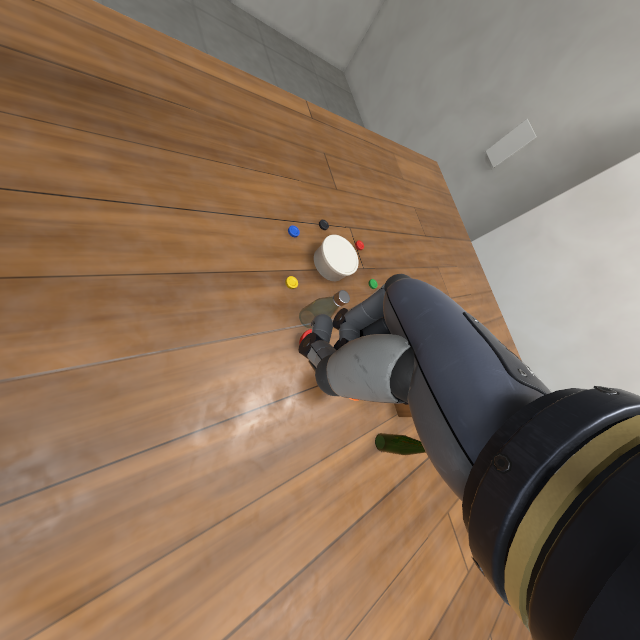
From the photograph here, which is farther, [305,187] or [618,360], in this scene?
[618,360]

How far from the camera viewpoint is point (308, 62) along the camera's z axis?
8.728 ft

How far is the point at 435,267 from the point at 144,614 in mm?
1144

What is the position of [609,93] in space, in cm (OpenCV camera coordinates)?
(175.6, -137.4, 150.6)

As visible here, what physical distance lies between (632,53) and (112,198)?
8.894ft

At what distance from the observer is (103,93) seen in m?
0.483

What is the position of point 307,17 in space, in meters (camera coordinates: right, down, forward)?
(-0.125, -3.016, 2.476)

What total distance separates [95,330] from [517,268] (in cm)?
192.7

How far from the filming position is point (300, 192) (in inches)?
27.76

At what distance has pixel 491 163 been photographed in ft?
6.410

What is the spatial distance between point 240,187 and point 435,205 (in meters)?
0.988

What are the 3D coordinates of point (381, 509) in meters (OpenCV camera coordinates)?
(0.135, 0.416, 0.545)

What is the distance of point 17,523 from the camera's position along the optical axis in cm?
28.3

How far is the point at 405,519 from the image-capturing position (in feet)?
1.874

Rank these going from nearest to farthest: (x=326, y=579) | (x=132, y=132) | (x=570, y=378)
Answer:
(x=326, y=579) < (x=132, y=132) < (x=570, y=378)

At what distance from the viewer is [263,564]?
0.398 metres

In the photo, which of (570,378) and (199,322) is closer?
(199,322)

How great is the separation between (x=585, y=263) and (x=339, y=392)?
71.25 inches

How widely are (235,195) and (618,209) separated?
172.1 cm

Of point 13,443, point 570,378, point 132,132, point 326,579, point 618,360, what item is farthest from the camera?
point 570,378

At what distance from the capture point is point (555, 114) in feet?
5.563

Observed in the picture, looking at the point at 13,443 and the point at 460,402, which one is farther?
the point at 13,443

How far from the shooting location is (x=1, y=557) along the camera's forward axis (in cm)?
27.1
